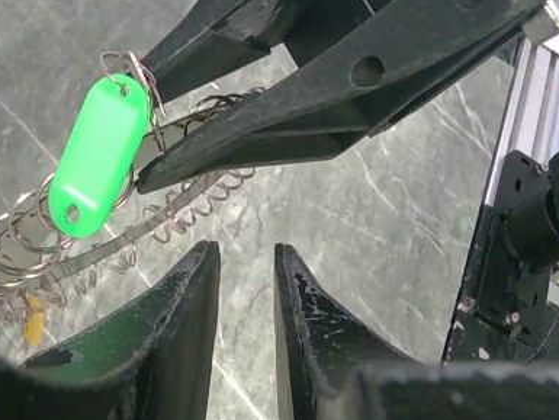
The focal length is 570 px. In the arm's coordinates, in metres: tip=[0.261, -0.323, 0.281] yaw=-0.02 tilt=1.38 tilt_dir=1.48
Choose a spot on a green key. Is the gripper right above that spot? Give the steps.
Green key: at (100, 151)
Going straight down, the gripper lands at: (132, 398)
Gap right in the picture ≈ -0.048 m
Gap up in the picture ≈ 0.030 m
Picture right, in the arm's axes = (cos(yaw), sin(yaw)) = (cos(-0.02), sin(-0.02)) = (1.000, -0.020)
Picture up, in the arm's axes = (-sin(yaw), cos(yaw)) = (0.020, 1.000)
Move = gap right * picture right + gap up * picture up = -0.048 * (1.000, -0.020) + 0.030 * (0.020, 1.000) = (-0.047, 0.031) m
Target = tip + move = (0.261, -0.323) + (-0.047, 0.031) = (0.214, -0.292) m
Distance to move = sqrt((-0.047)^2 + 0.031^2) = 0.056 m
Lined up (within 0.02 m)? 0.056 >= 0.02, so no
